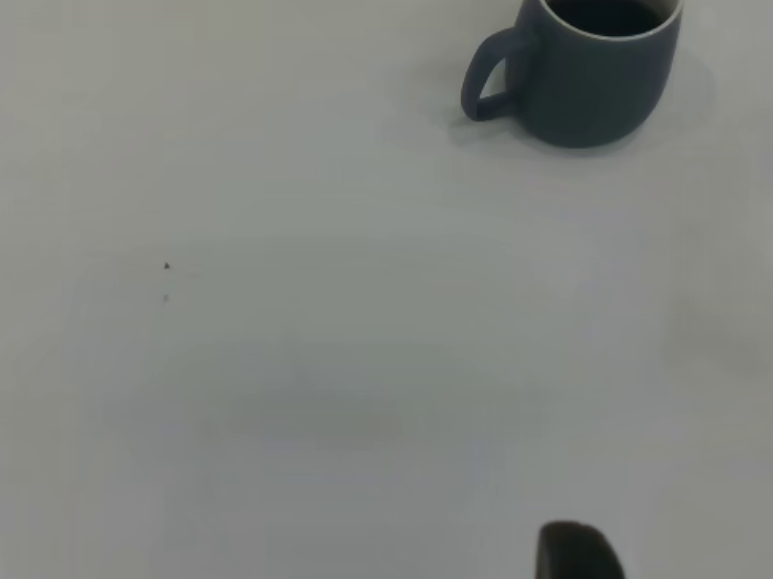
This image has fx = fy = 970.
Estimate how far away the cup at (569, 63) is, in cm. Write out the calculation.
Real span ≈ 11.1 cm
Edges: (471, 63), (670, 63)
Span in the image = 670 − 471 = 199 px
Distance from the camera = focal length × real span ÷ span in the image = 970 × 11.1 ÷ 199 = 54.1 cm
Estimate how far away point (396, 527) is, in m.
0.489
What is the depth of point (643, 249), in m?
0.558
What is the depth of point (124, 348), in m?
0.531
